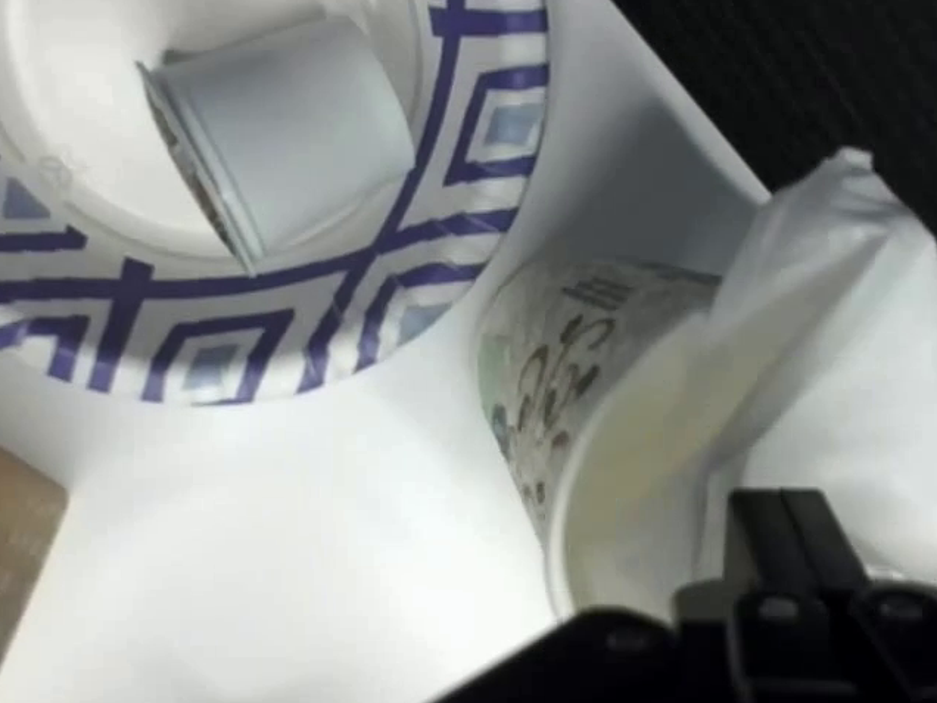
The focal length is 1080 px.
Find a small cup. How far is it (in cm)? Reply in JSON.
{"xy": [277, 112], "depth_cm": 22.2}
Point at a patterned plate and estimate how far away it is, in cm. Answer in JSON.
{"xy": [152, 330], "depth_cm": 24.6}
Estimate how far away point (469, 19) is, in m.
0.240
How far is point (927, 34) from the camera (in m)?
1.125
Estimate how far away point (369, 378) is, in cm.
28.9
